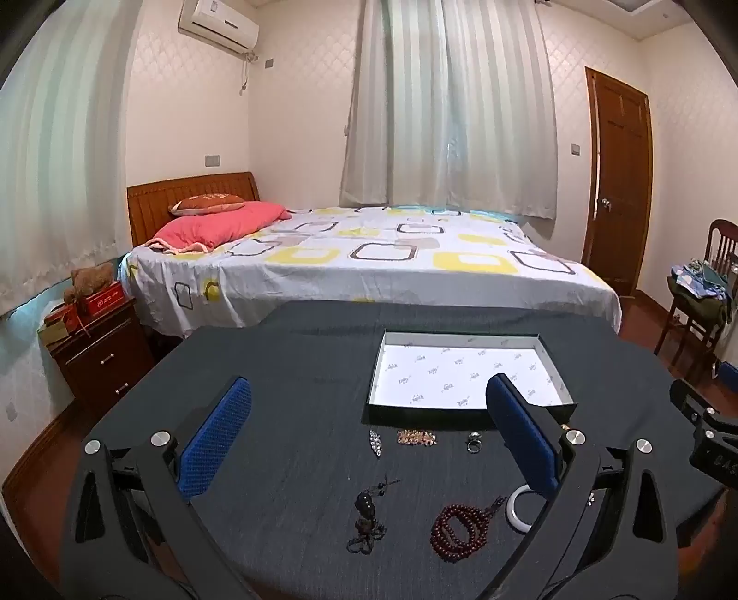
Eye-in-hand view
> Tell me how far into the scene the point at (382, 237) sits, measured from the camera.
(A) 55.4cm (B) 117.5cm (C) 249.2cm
B
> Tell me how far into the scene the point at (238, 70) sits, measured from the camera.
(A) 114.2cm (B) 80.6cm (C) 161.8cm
C
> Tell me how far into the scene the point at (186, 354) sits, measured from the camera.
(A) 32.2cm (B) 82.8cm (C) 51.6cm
C
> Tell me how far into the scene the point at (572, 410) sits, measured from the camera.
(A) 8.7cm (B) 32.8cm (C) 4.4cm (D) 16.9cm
B
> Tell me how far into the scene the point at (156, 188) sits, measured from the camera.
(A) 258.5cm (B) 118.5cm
B
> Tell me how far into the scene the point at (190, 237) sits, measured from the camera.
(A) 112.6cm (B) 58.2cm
A
